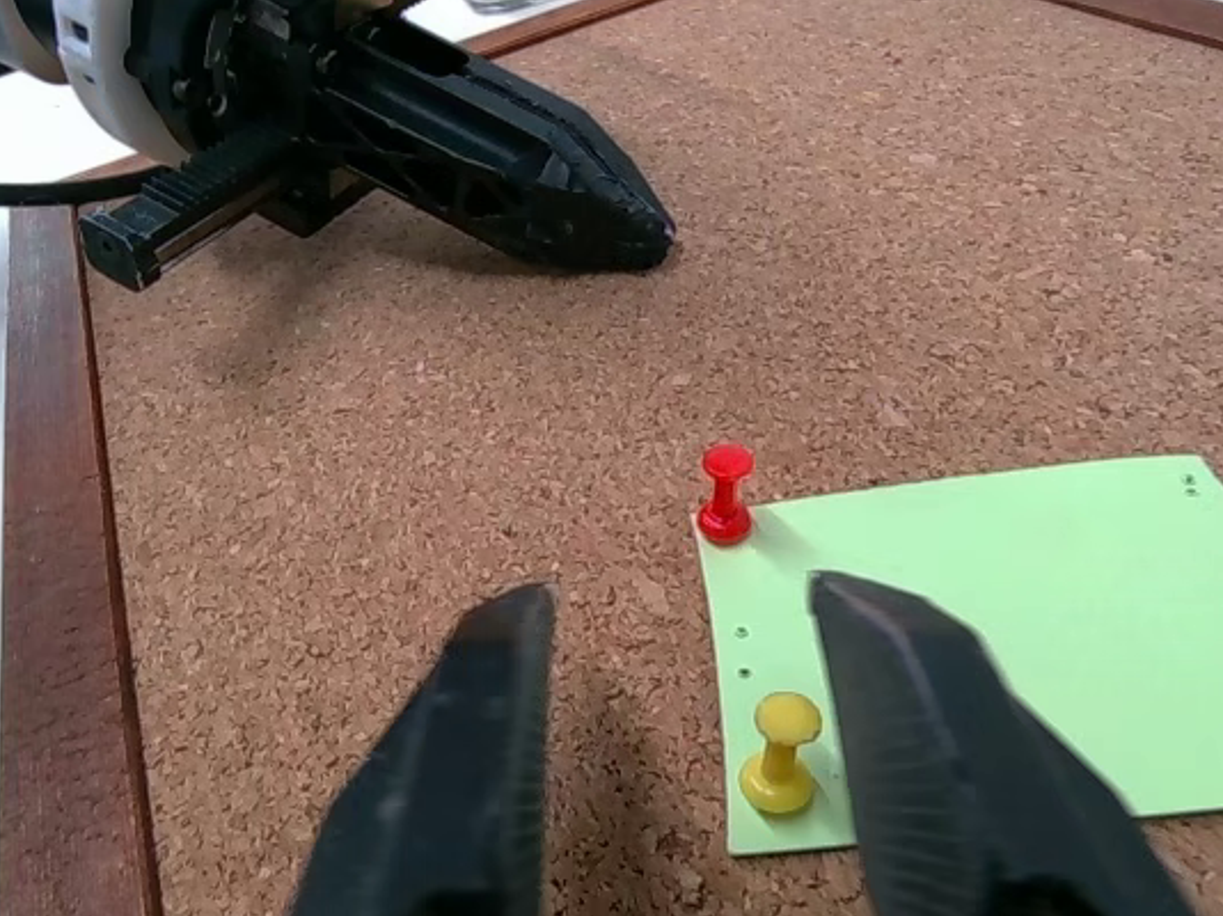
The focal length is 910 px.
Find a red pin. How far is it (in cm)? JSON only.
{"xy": [727, 488], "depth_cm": 12.2}
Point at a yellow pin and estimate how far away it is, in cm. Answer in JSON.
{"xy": [782, 752], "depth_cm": 9.5}
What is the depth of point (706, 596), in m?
0.12
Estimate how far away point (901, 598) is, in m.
0.09
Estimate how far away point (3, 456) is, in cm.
16.8
